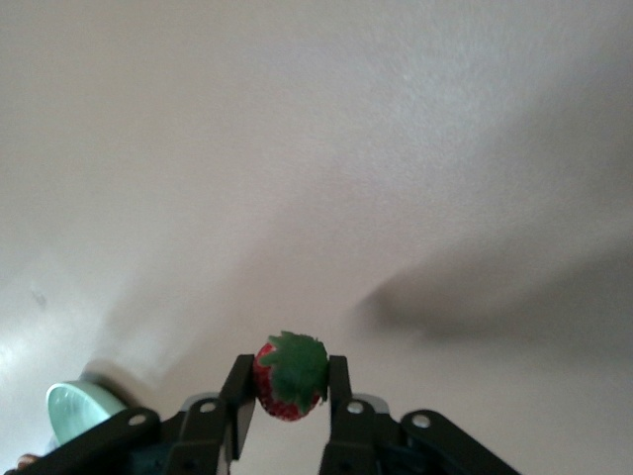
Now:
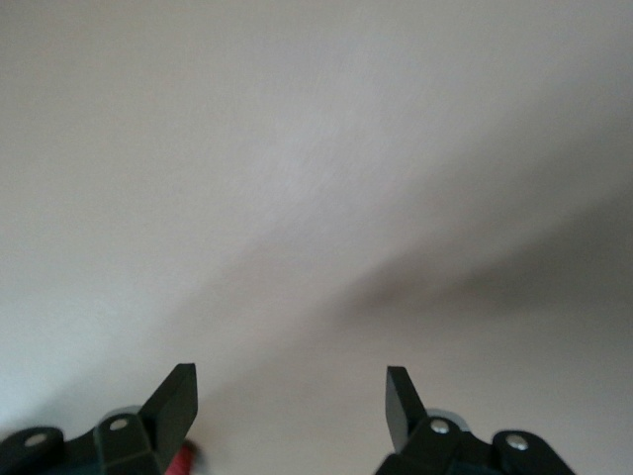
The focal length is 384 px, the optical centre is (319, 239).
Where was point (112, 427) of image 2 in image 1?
on the gripper
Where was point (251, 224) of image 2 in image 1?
[267, 38]
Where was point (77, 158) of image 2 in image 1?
[79, 30]
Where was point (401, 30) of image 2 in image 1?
out of view
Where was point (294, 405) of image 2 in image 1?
[360, 299]
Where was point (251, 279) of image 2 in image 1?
[279, 124]
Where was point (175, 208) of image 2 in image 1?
[179, 53]
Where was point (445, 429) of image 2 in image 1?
on the gripper
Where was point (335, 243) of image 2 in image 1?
[386, 23]
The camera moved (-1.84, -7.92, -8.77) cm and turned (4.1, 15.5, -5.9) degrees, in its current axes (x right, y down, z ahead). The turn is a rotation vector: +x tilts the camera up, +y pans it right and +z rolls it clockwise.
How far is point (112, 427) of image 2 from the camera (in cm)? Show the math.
In image 1: it moves with the camera, so can't triangulate
Depth ≈ 10.6 cm
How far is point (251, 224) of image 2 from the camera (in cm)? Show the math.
In image 1: (267, 38)
Lens distortion: small
Corrected for the turn = (267, 38) rotated by (-4.1, -15.5, 5.9) degrees = (180, 50)
Disparity in y = 50 - 224 = -174 px
Pixels from centre = 50 - 239 = -189 px
Depth = (focal length * move down - pixels from centre * move ahead) / disparity = (384 * (-7.92) - (-189) * (-8.77)) / (-174) = (-3041.28 - 1657.53) / (-174) = -4698.81 / (-174) = 27.0 cm
